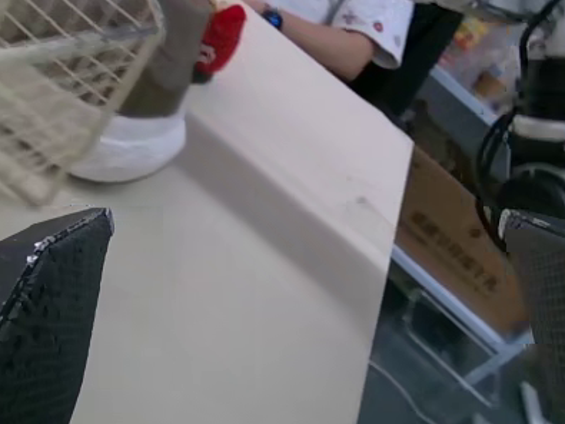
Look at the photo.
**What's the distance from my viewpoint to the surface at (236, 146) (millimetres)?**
428 millimetres

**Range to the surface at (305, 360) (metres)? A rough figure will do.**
0.31 metres

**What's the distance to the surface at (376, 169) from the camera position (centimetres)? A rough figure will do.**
58 centimetres

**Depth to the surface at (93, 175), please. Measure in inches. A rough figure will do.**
12 inches

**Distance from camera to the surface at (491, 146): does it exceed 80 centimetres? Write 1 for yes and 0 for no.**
0

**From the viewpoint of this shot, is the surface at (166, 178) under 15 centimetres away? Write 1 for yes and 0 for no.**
0

